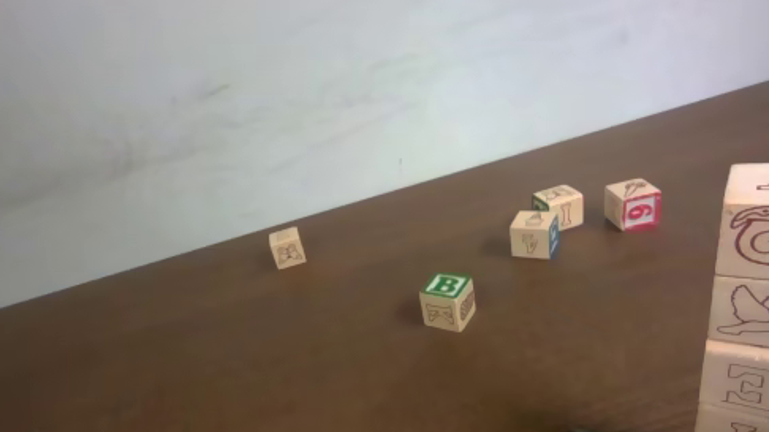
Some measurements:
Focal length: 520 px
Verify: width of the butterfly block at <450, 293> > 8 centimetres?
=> No.
